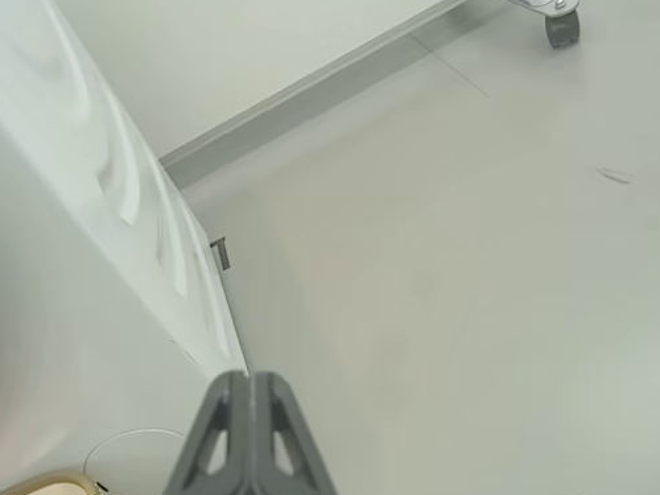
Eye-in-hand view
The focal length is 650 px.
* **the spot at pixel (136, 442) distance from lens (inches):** 20.8
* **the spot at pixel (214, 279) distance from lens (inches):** 32.9
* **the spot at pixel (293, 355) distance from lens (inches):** 28.4
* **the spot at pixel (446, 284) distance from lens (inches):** 28.4
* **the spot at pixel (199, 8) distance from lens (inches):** 38.2
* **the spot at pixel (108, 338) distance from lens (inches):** 18.6
